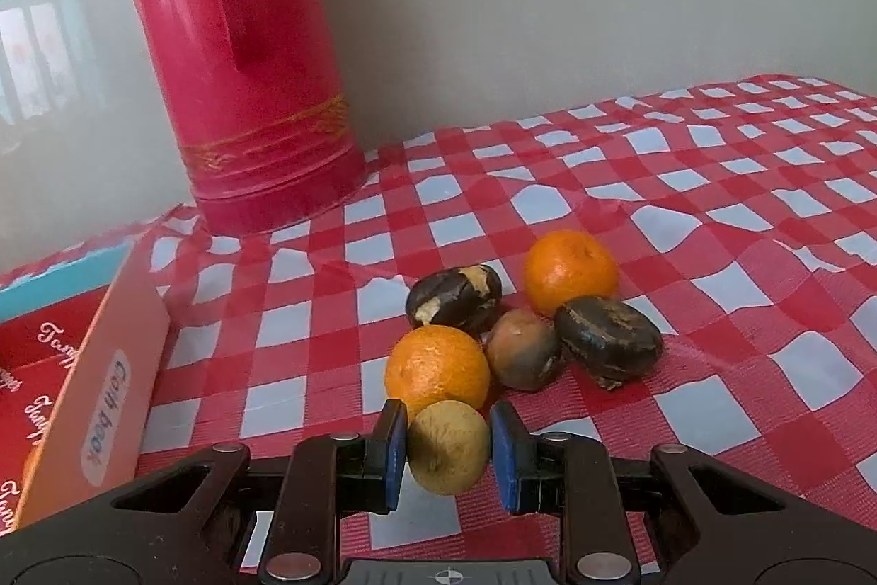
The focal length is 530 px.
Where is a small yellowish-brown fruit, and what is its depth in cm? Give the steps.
Location: (447, 447)
Edge pixels: (449, 400), (449, 496)
Size in pixels = 496 - 400 = 96 px
True size ≈ 2.6 cm
Distance from the camera = focal length · true size / size in pixels = 530 · 2.6 / 96 = 14.4 cm
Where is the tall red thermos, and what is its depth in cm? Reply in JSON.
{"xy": [244, 31], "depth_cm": 29.3}
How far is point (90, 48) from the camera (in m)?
0.400
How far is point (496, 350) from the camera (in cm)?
19.2
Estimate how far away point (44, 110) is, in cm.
41.5
